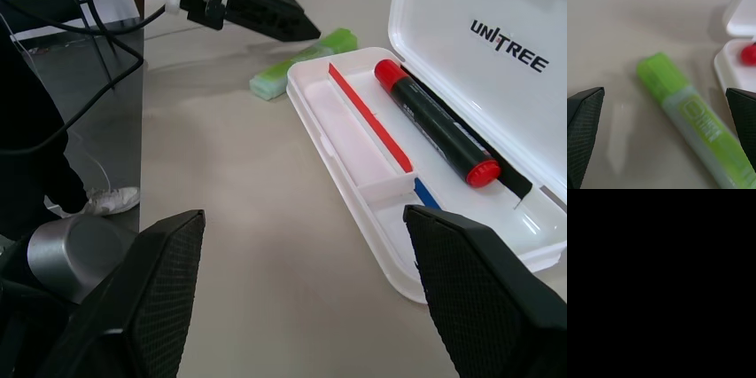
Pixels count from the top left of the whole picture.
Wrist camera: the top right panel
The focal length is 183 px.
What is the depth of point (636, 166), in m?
0.105
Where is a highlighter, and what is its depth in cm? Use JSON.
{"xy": [692, 115], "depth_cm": 11.7}
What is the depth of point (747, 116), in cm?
8.1
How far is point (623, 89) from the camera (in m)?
0.130
